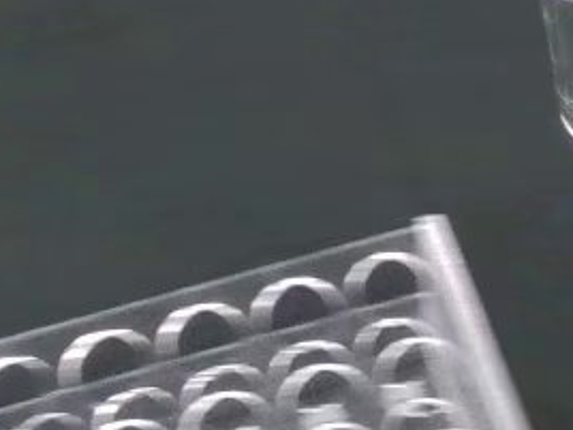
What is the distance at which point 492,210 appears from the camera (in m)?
0.415

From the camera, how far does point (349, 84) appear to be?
44.7cm

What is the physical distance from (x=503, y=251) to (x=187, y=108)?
12.1 centimetres

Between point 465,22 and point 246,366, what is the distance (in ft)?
0.505

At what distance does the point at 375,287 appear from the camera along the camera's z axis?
388 mm

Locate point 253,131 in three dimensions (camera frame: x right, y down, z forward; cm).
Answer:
(-1.1, -2.8, 44.1)

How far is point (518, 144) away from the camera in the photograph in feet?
1.401

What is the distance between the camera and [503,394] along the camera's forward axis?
0.303 m

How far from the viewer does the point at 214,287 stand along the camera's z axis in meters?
0.384

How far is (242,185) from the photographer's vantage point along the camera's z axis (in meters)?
0.430

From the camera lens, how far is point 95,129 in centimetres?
44.8

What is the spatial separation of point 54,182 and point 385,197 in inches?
4.32

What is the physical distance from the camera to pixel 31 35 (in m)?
0.474

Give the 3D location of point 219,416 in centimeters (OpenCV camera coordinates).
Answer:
(-1.9, 5.7, 37.7)

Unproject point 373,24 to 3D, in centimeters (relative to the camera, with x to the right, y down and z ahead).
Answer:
(3.1, -6.8, 46.0)

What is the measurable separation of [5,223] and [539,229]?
17.2cm

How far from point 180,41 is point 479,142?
0.374 ft
